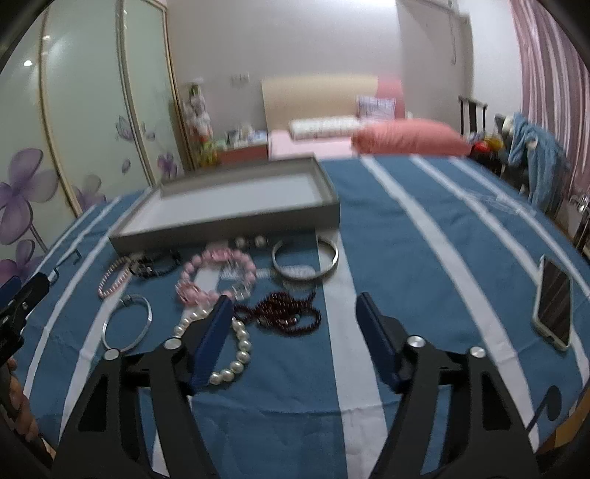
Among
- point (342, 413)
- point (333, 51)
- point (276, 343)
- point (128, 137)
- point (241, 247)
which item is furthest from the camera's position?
point (333, 51)

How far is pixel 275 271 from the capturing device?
22.1 centimetres

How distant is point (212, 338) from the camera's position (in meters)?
0.082

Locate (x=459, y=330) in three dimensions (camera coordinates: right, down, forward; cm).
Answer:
(13.5, 7.5, 13.8)

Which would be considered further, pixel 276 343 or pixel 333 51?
pixel 333 51

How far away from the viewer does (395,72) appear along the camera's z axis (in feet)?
5.864

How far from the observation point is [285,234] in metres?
0.265

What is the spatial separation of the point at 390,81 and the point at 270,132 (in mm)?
1420

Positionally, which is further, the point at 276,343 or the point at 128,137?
the point at 128,137

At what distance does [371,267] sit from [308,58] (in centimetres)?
235.7

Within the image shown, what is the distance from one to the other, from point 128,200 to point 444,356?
2.060 ft

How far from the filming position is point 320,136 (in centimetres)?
175.5

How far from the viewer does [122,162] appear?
43.20 inches

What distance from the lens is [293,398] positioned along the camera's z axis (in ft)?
0.402

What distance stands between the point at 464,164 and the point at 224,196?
1.862 ft

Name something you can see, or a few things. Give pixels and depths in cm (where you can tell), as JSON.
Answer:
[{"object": "worktop", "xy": [405, 228], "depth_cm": 25.3}, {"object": "phone", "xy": [553, 307]}]

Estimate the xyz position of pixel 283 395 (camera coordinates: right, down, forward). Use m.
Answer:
(-0.008, 0.104, 0.125)

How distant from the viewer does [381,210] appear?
288 mm
